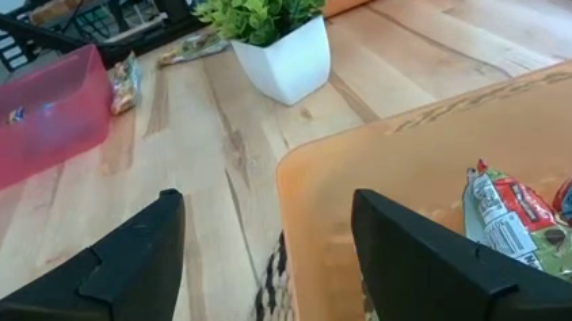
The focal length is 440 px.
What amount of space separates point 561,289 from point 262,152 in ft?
1.03

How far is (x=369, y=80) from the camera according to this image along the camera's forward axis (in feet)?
1.34

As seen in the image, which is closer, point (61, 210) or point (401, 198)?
point (401, 198)

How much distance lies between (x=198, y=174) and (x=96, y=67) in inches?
10.48

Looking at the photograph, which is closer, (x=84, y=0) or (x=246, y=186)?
(x=246, y=186)

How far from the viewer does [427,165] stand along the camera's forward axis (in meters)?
0.25

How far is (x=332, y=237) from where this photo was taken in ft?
0.88

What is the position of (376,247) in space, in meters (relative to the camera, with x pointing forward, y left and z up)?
(0.095, -0.018, -0.018)

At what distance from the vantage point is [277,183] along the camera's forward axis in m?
0.22

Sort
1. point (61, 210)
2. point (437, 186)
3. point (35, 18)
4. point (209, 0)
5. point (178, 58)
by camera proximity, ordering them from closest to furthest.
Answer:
point (437, 186) → point (209, 0) → point (61, 210) → point (178, 58) → point (35, 18)

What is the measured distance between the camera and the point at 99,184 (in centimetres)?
41.4

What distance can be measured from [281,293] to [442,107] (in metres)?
0.13

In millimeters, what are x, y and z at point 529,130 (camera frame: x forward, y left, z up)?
(237, -123, 16)

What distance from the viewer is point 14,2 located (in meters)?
1.95

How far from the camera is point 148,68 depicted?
62.9 cm

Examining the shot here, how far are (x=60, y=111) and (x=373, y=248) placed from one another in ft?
1.44

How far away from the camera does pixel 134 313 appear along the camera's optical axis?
0.07 metres

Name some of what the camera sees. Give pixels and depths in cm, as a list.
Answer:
- orange tray (457, 209): 26.0 cm
- white pot (285, 61): 38.0 cm
- pink bin (8, 134): 43.9 cm
